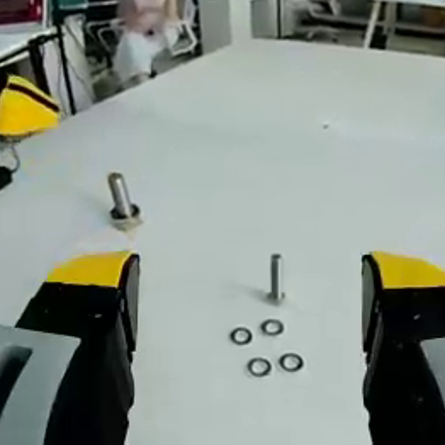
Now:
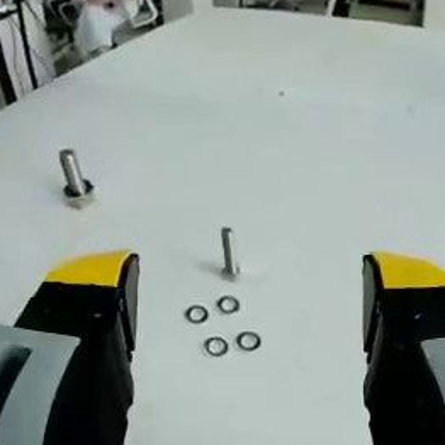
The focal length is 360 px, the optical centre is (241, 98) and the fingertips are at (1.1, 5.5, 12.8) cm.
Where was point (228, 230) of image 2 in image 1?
[277, 256]
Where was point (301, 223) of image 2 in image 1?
[344, 251]
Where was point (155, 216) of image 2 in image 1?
[201, 240]
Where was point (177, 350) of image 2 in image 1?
[218, 369]
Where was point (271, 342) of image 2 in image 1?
[313, 364]
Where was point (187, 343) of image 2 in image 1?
[230, 363]
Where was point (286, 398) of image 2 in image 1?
[324, 417]
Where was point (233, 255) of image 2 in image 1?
[280, 281]
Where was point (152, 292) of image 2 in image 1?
[195, 315]
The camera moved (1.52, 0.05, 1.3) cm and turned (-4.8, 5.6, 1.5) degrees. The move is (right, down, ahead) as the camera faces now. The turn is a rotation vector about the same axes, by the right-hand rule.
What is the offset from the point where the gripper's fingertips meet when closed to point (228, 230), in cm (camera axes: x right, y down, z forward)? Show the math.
Same point in image 1: (277, 256)
Lens distortion: too large to triangulate
Depth ≈ 26.0 cm
Right of the camera ≈ -1.0 cm
Down from the camera ≈ 10.0 cm
From the fingertips = (right, down, depth) − fingertips = (-1.0, 10.0, 26.0) − (1.1, 5.5, 12.8) = (-2.1, 4.5, 13.2) cm
Would the fingertips close on that exact spot? no
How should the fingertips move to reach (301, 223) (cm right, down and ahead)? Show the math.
Same point in image 1: (344, 251)
Lens distortion: too large to triangulate
Depth ≈ 34.3 cm
Right of the camera ≈ 6.0 cm
Down from the camera ≈ 12.6 cm
From the fingertips = (right, down, depth) − fingertips = (6.0, 12.6, 34.3) − (1.1, 5.5, 12.8) = (4.9, 7.1, 21.5) cm
Would the fingertips close on that exact spot? no
